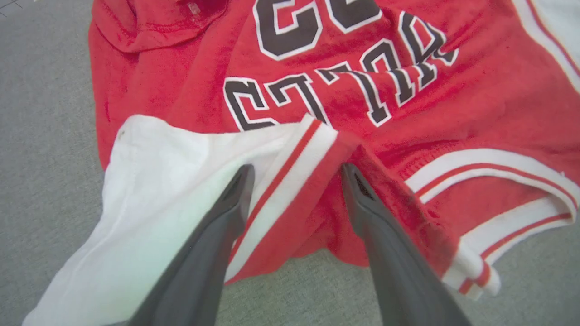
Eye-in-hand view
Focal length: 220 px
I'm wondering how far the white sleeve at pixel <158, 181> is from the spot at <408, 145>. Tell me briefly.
roughly 147 millimetres

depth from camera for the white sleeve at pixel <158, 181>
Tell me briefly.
It's roughly 121 millimetres from the lens.

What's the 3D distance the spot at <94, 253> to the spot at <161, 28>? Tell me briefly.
Straight line: 144 millimetres.

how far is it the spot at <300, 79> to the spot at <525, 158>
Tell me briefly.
It comes to 151 millimetres.

